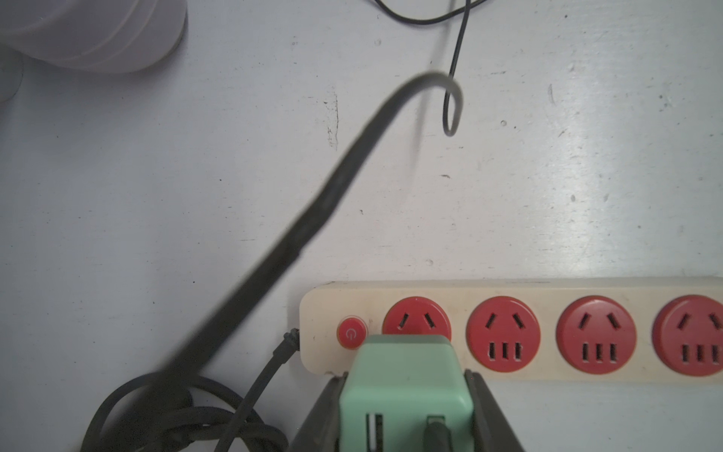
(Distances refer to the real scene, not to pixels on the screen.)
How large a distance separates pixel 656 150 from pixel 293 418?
28.1cm

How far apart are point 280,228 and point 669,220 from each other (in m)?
0.24

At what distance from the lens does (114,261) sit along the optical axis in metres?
0.19

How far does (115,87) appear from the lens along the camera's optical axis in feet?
0.62

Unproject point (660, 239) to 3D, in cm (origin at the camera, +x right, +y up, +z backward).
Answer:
(16.6, 0.0, -14.9)

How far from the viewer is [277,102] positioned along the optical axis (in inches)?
6.92

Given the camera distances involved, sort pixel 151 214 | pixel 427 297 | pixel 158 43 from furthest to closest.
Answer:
1. pixel 151 214
2. pixel 158 43
3. pixel 427 297

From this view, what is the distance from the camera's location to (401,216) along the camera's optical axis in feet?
0.54

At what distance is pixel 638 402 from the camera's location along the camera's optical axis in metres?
0.15

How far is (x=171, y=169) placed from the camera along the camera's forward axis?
187mm

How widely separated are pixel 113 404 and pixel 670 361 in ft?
1.14

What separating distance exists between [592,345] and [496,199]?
8.7cm

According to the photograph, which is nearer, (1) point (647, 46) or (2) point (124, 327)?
(1) point (647, 46)

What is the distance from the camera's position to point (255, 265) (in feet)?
0.59

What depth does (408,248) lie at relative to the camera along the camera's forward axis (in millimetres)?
165

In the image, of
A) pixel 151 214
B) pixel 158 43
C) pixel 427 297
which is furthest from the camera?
pixel 151 214

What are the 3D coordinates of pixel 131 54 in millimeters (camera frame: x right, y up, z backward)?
(-146, 102, -150)

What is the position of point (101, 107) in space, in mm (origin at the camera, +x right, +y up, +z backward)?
(-211, 93, -192)

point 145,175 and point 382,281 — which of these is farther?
point 145,175

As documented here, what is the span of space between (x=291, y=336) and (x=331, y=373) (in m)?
0.03

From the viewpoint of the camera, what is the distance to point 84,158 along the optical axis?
0.640 ft

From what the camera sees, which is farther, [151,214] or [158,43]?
[151,214]

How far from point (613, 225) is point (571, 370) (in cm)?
8.5
